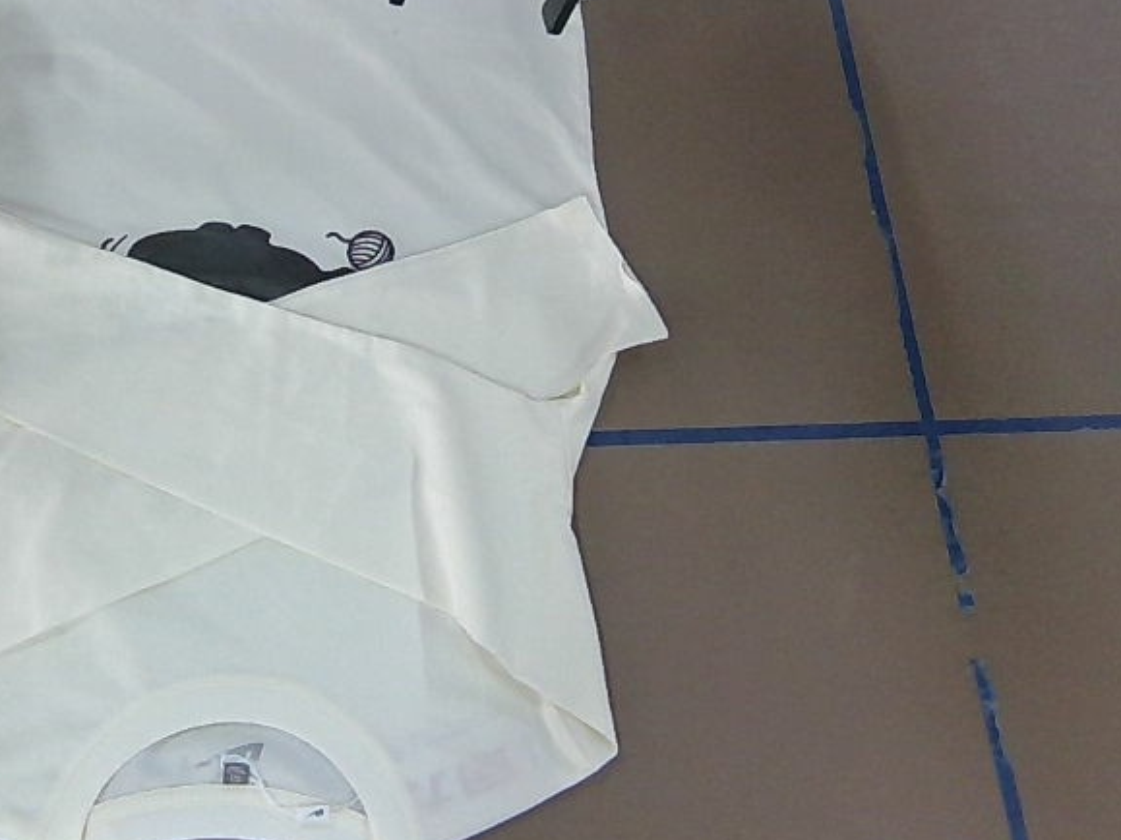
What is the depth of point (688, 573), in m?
0.810
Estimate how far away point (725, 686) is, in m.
0.783
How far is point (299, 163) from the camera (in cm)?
91.3
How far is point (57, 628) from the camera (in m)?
0.778
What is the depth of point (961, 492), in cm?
84.1
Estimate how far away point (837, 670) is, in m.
0.788
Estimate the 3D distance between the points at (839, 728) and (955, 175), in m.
0.393
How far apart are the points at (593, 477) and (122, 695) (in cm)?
31.0
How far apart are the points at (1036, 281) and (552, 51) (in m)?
0.367
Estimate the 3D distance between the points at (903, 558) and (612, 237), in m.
0.271
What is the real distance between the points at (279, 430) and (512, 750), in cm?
23.3
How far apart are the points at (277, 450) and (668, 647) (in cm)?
26.2
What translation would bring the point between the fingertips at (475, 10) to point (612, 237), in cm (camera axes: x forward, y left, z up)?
17.2, -10.3, -11.9
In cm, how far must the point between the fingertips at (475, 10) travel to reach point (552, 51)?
24.6
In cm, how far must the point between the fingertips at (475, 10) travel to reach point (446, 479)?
28.1
